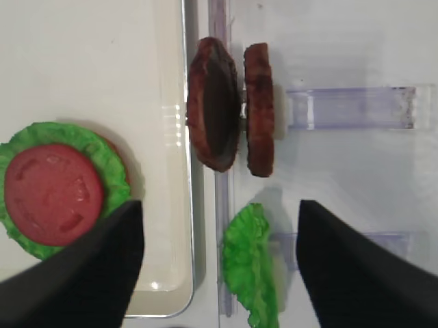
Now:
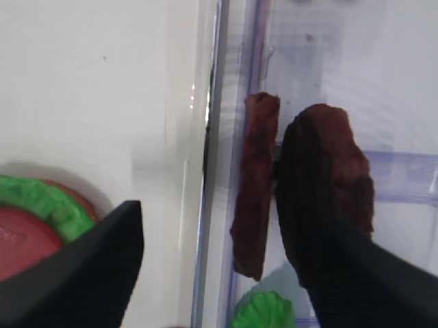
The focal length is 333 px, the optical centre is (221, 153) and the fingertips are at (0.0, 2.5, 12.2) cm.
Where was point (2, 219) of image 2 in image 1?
[53, 150]
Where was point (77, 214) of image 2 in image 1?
[102, 146]
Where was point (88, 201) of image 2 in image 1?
[112, 144]
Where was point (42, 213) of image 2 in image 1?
[79, 146]
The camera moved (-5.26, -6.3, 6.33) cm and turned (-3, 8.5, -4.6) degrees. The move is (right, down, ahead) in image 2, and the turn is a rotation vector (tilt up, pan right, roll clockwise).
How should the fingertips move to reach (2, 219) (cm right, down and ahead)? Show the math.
In image 1: (53, 150)
Lens distortion: small
With the camera's turn undone = (53, 150) rotated by (3, -8.5, 4.6) degrees = (-14, 115)
Parallax in y = 115 − 219 = -104 px
Pixels from centre = 115 − 153 = -38 px
Depth = (focal length × move down − pixels from centre × move ahead) ÷ parallax = (333 × (-6.3) − (-38) × 6.33) ÷ (-104) = (-2097.9 − (-240.54)) ÷ (-104) = -1857.36 ÷ (-104) = 17.9 cm
Right of the camera ≈ -11.6 cm
Down from the camera ≈ 3.5 cm
Offset = (right, down, depth) − fingertips = (-11.6, 3.5, 17.9) − (0.0, 2.5, 12.2) = (-11.6, 1.0, 5.7) cm
Is that point where the fingertips would close? no
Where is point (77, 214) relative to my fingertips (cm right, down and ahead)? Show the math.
In image 1: (102, 146)
Lens distortion: small
With the camera's turn undone = (102, 146) rotated by (3, -8.5, 4.6) degrees = (44, 115)
Parallax in y = 115 − 214 = -99 px
Pixels from centre = 115 − 153 = -38 px
Depth = (focal length × move down − pixels from centre × move ahead) ÷ parallax = (333 × (-6.3) − (-38) × 6.33) ÷ (-99) = (-2097.9 − (-240.54)) ÷ (-99) = -1857.36 ÷ (-99) = 18.8 cm
Right of the camera = (x − centre x) × depth ÷ focal length = (77 − 221) × 18.8 ÷ 333 = -8.1 cm
Down from the camera = (y − centre y) × depth ÷ focal length = (214 − 153) × 18.8 ÷ 333 = 3.4 cm
Offset = (right, down, depth) − fingertips = (-8.1, 3.4, 18.8) − (0.0, 2.5, 12.2) = (-8.1, 0.9, 6.6) cm
Is that point where the fingertips would close? no
